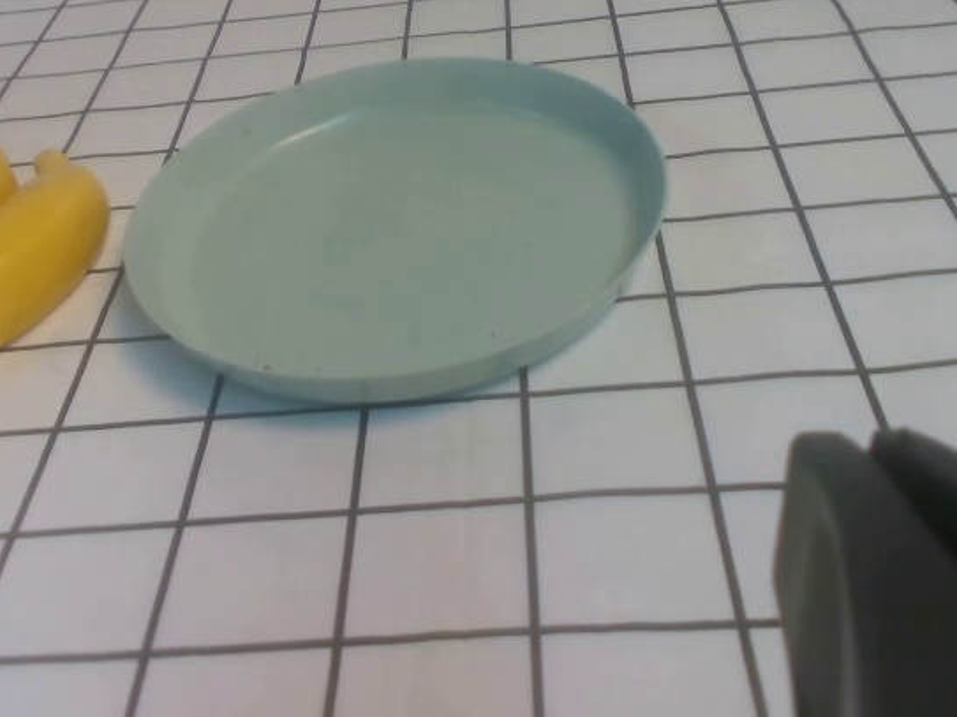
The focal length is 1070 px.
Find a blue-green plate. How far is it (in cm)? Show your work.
Position in the image: (399, 231)
Edges: (127, 270), (666, 193)
Apparent span = sqrt((666 - 127)^2 + (270 - 193)^2) = 544 px
Actual span: about 18.6 cm
Depth = focal length * actual span / apparent span = 1070 * 18.6 / 544 = 36.6 cm
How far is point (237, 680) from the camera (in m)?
0.262
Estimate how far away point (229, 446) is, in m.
0.322
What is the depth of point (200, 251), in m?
0.394
